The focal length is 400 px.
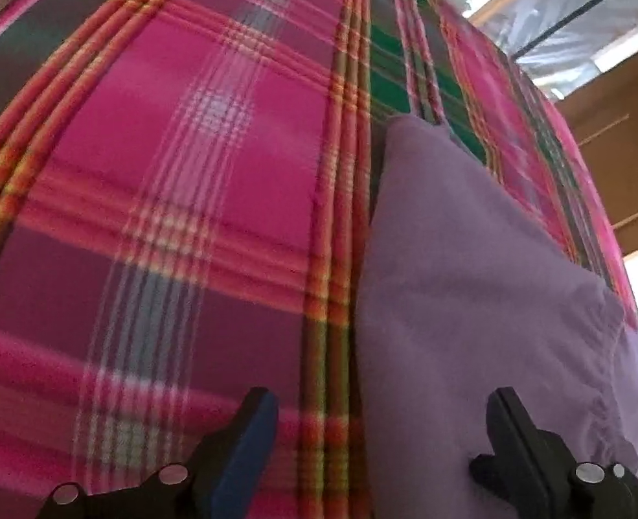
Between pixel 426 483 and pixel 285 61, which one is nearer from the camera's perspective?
pixel 426 483

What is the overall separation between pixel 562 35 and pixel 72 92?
2.149 m

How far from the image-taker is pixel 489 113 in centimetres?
36.5

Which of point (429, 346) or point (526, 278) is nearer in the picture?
point (429, 346)

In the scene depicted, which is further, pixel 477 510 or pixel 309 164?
pixel 309 164

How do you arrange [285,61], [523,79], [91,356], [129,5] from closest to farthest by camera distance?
[91,356] → [129,5] → [285,61] → [523,79]

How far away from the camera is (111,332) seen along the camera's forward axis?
0.110m

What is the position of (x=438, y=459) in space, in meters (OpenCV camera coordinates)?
(0.041, 0.072, 0.125)

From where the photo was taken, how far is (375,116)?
0.237m

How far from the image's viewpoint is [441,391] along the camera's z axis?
0.144 m

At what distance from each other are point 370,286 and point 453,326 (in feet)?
0.135

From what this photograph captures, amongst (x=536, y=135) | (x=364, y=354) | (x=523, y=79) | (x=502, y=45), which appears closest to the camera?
(x=364, y=354)

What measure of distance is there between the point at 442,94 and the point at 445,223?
0.195m

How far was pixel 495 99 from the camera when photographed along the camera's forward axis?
0.403m

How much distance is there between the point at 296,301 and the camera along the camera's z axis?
150 millimetres

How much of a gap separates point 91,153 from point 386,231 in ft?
0.409

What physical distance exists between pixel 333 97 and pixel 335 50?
5.5 cm

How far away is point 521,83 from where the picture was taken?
0.548m

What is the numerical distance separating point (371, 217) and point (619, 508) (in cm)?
16.2

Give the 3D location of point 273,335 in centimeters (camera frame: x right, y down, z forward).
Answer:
(-1.6, 2.7, 13.8)

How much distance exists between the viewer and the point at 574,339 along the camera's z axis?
20.2cm

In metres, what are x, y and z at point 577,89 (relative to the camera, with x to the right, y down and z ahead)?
(1.360, -0.979, 1.710)

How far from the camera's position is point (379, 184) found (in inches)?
8.18
